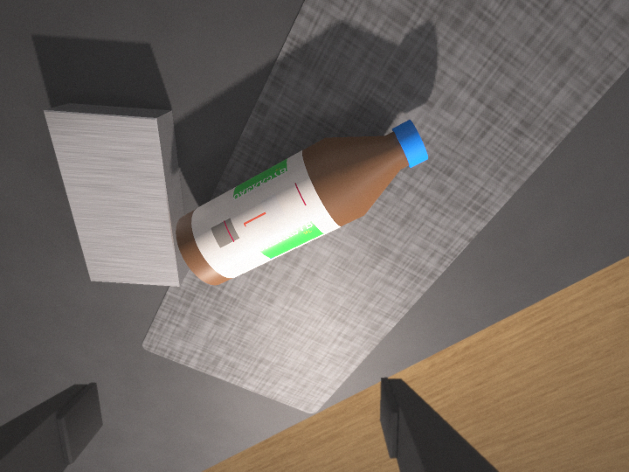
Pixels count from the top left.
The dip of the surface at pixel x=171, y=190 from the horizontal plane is 90°.
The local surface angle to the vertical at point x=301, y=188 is 59°.
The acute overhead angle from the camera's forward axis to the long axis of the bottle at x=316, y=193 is 59°.
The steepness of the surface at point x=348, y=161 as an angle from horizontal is 44°.
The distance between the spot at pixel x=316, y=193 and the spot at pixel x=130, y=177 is 14 cm.
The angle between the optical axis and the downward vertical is 29°.
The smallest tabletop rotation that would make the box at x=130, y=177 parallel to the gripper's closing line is 85°.
